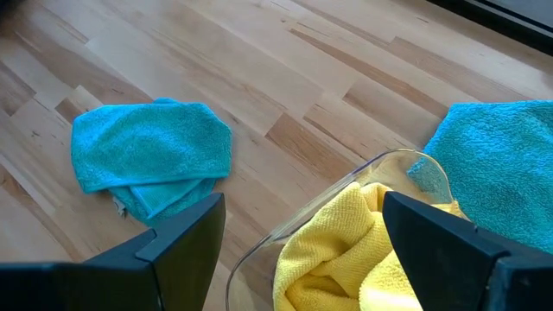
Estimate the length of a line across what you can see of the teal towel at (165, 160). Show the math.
Physical size ≈ 17.4 cm
Edges: (75, 172), (230, 152)
Size in the image = √((230 − 75)² + (172 − 152)²) = 156 px
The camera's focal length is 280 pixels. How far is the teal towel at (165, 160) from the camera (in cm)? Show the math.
Depth = focal length × physical size ÷ size in the image = 280 × 17.4 ÷ 156 = 31.2 cm
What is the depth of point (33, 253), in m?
0.302
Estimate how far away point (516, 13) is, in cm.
32.9
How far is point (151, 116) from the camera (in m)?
0.316
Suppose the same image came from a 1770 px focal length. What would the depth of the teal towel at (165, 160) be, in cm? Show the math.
Depth = focal length × physical size ÷ size in the image = 1770 × 17.4 ÷ 156 = 197.4 cm
